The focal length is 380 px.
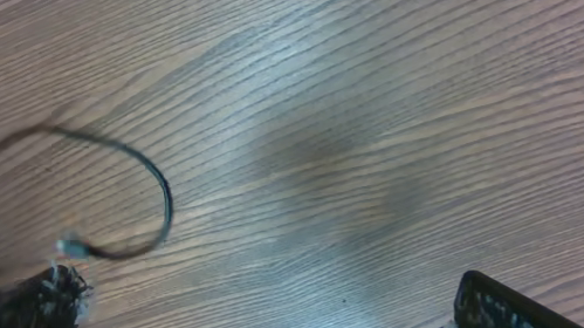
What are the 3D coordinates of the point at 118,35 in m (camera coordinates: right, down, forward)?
(-0.146, -0.108, 0.309)

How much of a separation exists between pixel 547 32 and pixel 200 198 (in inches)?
12.19

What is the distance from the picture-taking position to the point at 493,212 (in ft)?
1.056

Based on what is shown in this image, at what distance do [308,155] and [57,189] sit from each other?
0.736 ft

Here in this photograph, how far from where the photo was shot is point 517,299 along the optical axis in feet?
0.257

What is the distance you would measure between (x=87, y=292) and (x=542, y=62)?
1.422 ft

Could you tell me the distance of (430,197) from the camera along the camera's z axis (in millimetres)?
322

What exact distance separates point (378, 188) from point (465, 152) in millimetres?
75

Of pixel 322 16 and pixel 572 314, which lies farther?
pixel 572 314

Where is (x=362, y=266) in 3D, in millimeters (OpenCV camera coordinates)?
(59, 87, 331)

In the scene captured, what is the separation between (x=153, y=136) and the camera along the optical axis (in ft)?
1.048

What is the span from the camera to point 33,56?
0.312 metres

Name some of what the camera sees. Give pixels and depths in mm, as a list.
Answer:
- silvery plug [71,247]: 334 mm

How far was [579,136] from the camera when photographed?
1.024 feet

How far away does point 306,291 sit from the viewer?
1.099ft

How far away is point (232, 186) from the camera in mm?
324
